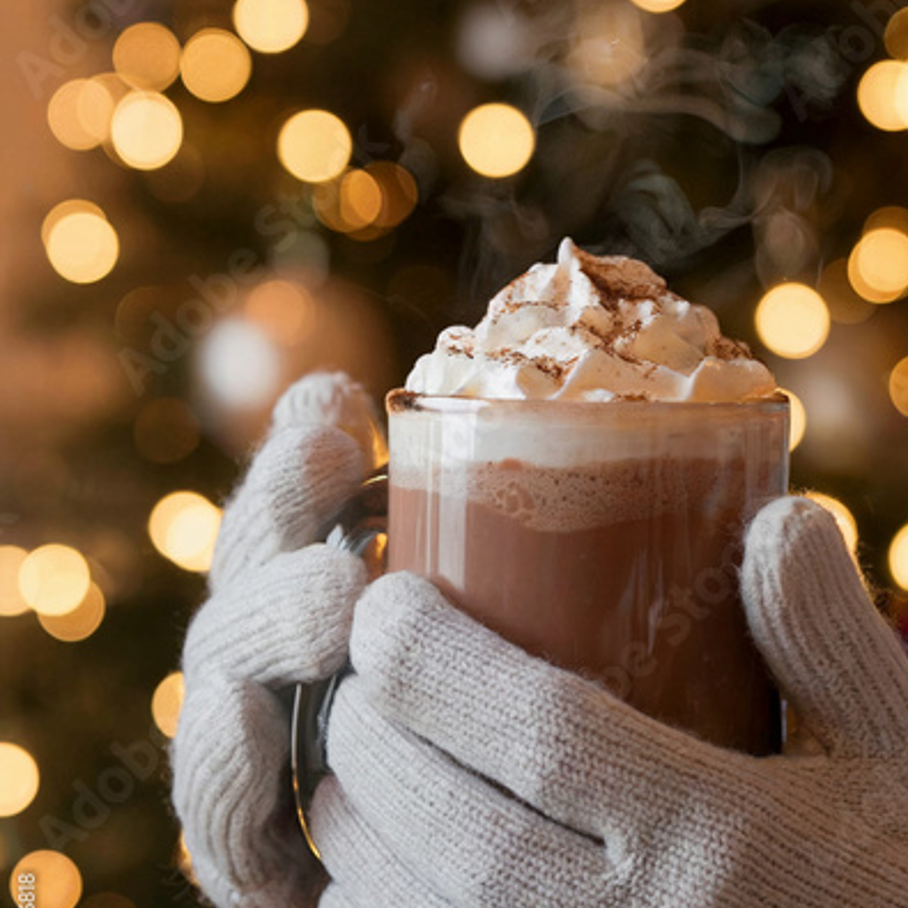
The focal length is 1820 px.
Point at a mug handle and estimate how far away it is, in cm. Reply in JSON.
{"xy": [320, 695], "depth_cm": 38.2}
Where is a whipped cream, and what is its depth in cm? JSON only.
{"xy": [591, 341], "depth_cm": 35.4}
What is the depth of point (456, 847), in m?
0.342
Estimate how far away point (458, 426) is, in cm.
34.5
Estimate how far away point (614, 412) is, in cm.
33.6
